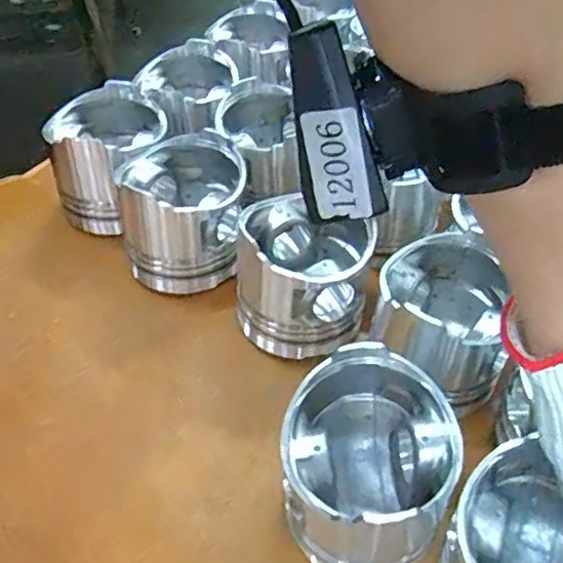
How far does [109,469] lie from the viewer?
1.277ft

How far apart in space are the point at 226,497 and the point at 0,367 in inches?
7.09

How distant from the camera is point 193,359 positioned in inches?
16.89

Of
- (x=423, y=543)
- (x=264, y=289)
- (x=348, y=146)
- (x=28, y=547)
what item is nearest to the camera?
(x=348, y=146)

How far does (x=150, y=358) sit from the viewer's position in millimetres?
433

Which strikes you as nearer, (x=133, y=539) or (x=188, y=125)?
(x=133, y=539)

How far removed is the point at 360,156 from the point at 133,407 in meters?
0.26

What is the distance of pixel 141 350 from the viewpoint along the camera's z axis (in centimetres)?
43.7

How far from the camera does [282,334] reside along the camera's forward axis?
0.42 metres

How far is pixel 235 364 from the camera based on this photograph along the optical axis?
0.42 meters

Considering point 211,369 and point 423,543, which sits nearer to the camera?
point 423,543

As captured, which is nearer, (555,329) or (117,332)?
(555,329)

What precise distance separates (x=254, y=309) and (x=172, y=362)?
0.215 ft

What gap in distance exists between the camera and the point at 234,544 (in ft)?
1.18

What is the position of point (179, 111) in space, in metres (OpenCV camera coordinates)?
(-0.084, -0.145, 0.525)

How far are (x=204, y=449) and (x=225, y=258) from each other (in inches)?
5.63

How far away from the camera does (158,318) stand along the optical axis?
1.483 feet

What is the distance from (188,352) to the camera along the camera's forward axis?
0.43 m

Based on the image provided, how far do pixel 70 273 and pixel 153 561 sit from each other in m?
0.22

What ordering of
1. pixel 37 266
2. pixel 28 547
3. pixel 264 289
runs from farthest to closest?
pixel 37 266 → pixel 264 289 → pixel 28 547

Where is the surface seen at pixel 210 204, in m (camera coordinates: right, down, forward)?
(-0.047, -0.054, 0.429)

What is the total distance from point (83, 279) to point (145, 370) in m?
0.10

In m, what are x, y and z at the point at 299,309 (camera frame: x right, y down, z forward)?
(0.013, 0.016, 0.391)
